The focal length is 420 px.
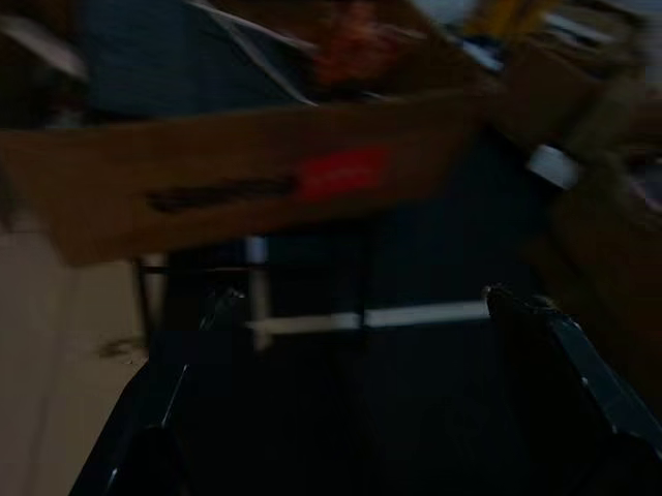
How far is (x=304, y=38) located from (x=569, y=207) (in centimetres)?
67.0

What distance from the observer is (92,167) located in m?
0.317

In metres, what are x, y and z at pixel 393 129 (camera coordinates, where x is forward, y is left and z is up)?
(0.399, -0.057, 0.111)

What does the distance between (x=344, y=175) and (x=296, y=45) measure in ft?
0.517

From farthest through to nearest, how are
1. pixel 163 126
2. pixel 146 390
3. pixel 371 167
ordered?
pixel 371 167
pixel 163 126
pixel 146 390

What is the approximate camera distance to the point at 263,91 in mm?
396

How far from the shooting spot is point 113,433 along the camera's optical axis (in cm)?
6.4

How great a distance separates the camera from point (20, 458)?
649 mm

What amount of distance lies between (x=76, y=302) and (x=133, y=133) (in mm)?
644

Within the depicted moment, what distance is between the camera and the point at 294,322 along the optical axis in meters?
0.838

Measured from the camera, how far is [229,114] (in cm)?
32.4

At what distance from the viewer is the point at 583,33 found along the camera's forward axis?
40.15 inches

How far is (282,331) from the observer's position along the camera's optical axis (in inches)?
32.47

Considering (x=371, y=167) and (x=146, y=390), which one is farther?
(x=371, y=167)

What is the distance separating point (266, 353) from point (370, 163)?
0.493 metres

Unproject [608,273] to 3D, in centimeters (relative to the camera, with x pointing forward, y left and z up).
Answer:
(81.5, -53.7, -5.1)

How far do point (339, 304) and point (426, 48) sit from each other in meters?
0.529

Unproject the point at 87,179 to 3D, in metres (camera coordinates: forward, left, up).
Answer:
(0.324, 0.190, 0.053)

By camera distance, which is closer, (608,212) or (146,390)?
(146,390)

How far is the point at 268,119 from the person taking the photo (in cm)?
33.8

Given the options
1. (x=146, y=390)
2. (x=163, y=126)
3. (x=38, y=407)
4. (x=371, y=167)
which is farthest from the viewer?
(x=38, y=407)

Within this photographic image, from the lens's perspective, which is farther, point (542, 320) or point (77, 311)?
point (77, 311)

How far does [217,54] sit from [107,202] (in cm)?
16.2
